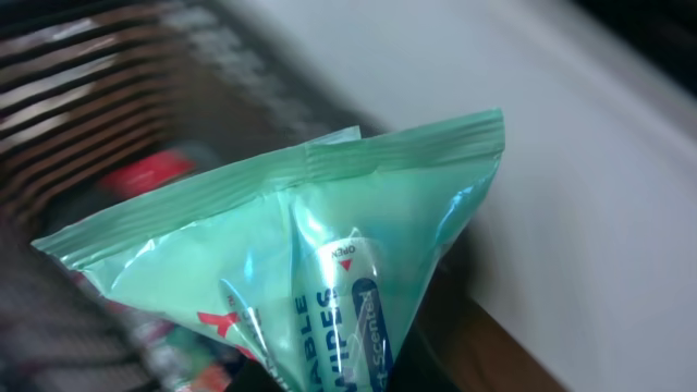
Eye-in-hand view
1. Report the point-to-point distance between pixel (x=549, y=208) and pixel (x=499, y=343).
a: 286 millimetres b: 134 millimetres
a
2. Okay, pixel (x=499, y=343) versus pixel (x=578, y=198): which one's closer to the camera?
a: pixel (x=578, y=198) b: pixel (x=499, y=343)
a
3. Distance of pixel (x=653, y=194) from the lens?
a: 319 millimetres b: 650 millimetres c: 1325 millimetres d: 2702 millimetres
a
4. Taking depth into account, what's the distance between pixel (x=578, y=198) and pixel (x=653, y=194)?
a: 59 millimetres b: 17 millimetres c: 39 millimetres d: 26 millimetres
a
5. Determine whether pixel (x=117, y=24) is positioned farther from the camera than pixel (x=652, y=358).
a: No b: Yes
a
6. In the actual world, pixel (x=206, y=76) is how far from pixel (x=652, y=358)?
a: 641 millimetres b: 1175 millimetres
a
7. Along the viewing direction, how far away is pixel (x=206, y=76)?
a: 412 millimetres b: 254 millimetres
a
